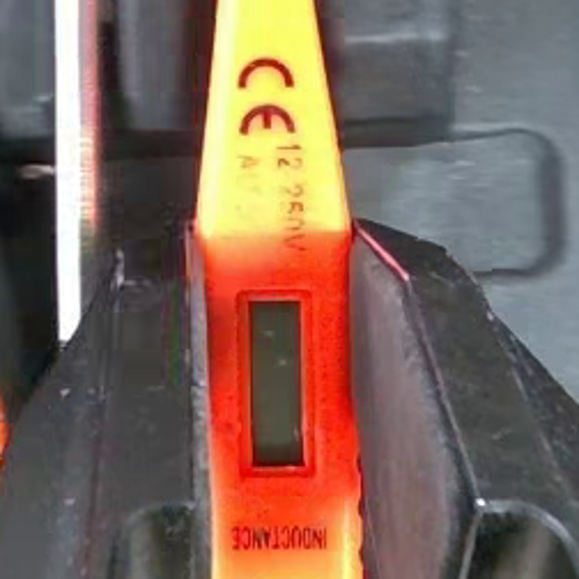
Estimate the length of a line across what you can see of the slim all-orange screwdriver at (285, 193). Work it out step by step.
Real size ~ 1.6 cm
Endpoints: (195, 196), (346, 192)
Size in the image = sqrt((346 - 195)**2 + (196 - 192)**2) = 151 px
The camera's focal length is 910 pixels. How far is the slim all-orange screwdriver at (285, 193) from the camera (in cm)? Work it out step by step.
Depth = focal length * real size / size in the image = 910 * 1.6 / 151 = 9.6 cm
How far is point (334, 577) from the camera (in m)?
0.094
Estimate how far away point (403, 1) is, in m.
0.104
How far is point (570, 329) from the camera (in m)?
0.121
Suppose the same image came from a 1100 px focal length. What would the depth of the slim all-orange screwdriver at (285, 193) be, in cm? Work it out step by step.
Depth = focal length * real size / size in the image = 1100 * 1.6 / 151 = 11.7 cm
